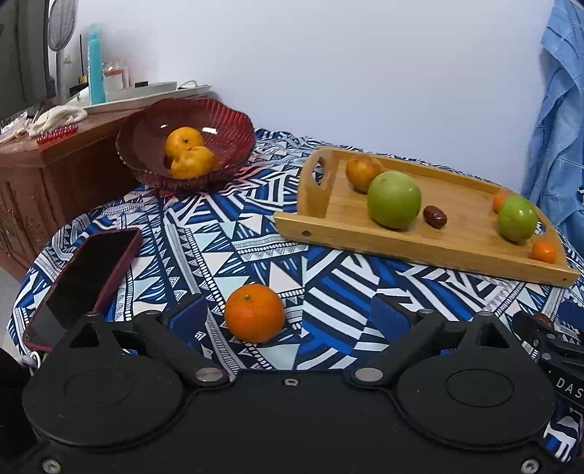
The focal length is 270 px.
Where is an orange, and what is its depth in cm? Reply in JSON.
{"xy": [254, 310], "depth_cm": 16.2}
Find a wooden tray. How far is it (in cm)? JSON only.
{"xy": [469, 216], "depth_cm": 31.1}
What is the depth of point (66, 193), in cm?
28.6
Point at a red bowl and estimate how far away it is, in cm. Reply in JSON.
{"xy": [226, 129], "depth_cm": 43.3}
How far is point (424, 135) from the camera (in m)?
0.623
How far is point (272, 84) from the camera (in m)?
0.642
